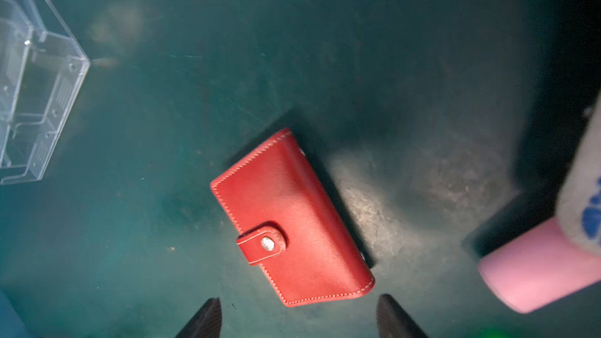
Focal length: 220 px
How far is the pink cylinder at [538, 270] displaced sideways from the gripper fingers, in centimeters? 10.7 to the right
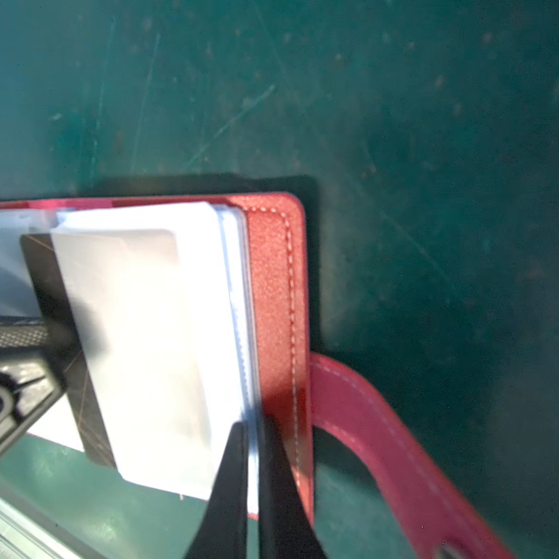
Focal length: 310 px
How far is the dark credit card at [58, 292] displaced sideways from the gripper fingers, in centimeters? 6.2 to the left
